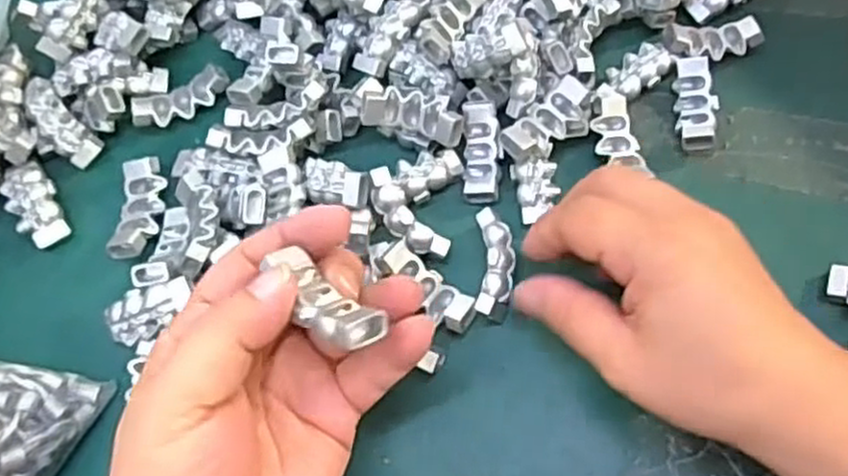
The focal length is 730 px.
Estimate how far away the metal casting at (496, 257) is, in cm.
31.9
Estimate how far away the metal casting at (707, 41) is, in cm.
36.9
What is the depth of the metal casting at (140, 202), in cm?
33.5
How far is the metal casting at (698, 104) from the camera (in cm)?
35.4
